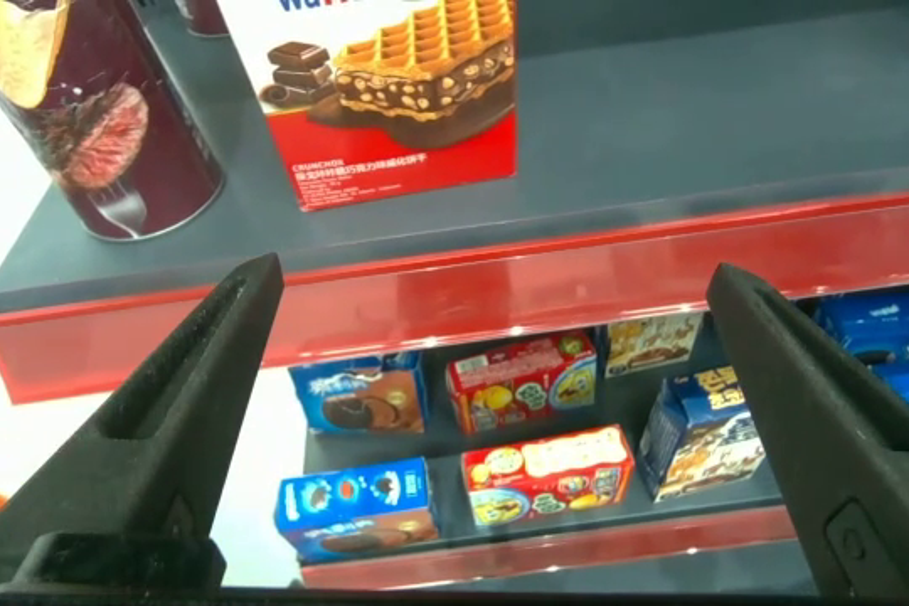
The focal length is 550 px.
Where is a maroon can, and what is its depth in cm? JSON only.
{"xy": [64, 56], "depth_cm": 17.4}
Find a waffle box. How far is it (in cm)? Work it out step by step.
Location: (381, 74)
Opposite edges: (260, 105), (514, 105)
Apparent size = 514 − 260 = 254 px
Actual size ≈ 9.1 cm
Depth = focal length × actual size ÷ apparent size = 550 × 9.1 ÷ 254 = 19.7 cm
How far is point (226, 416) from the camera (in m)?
0.096
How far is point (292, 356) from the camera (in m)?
0.223
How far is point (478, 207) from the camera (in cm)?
21.3
